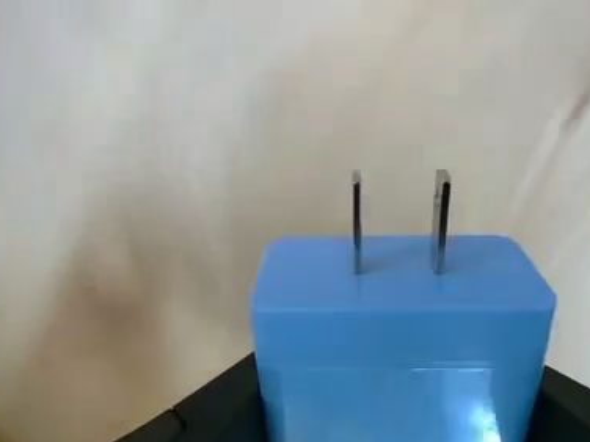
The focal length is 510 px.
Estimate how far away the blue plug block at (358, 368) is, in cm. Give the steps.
Real size ≈ 4.4 cm
Edges: (258, 368), (542, 368)
Size in the image = 542 - 258 = 284 px
Depth = focal length * real size / size in the image = 510 * 4.4 / 284 = 7.9 cm
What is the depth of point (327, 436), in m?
0.083
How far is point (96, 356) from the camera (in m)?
0.131
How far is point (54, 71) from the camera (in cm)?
11.2
